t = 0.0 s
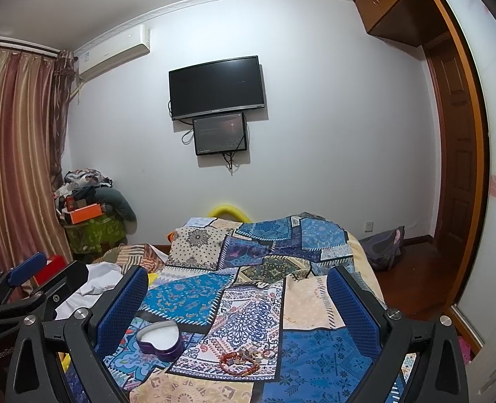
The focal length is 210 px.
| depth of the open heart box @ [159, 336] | 0.35 metres |
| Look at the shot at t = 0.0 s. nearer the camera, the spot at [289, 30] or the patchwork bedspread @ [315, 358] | the patchwork bedspread @ [315, 358] |
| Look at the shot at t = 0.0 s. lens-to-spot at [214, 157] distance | 1.67 metres |
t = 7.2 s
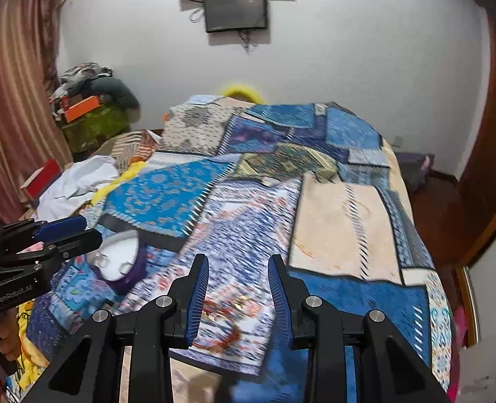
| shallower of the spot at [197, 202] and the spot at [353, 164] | the spot at [197, 202] |
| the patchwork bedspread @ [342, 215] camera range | 0.33 metres |
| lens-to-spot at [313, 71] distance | 1.20 metres |
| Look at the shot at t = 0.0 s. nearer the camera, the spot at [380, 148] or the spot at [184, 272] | the spot at [184, 272] |
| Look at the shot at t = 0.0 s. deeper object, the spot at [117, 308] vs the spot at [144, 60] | the spot at [144, 60] |
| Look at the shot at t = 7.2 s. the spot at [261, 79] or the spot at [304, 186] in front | the spot at [304, 186] |
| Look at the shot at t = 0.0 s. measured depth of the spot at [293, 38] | 1.39 metres |
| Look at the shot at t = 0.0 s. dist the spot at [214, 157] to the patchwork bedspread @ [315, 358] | 1.58 metres |
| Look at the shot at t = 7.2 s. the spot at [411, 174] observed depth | 1.19 metres |
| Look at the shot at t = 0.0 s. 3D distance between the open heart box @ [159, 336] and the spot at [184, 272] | 0.42 metres |
